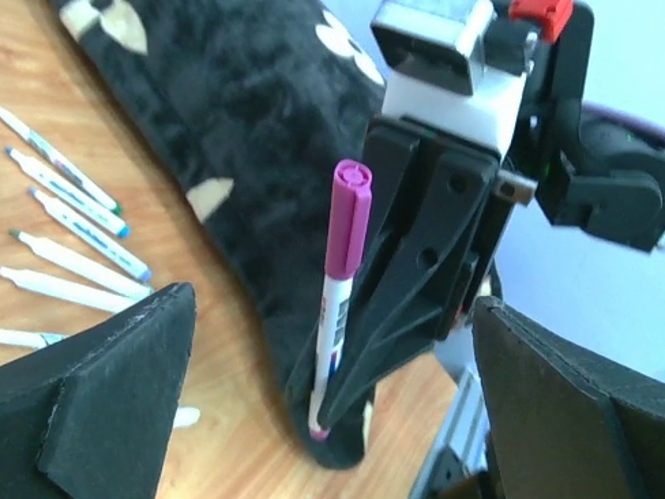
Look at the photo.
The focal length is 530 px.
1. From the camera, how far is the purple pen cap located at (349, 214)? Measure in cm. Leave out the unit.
16.7
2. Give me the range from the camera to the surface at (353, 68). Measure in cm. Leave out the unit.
55.7
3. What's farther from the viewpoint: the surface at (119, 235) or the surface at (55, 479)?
surface at (119, 235)
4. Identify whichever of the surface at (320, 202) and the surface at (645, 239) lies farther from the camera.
surface at (320, 202)
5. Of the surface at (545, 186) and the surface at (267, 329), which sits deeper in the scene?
surface at (267, 329)
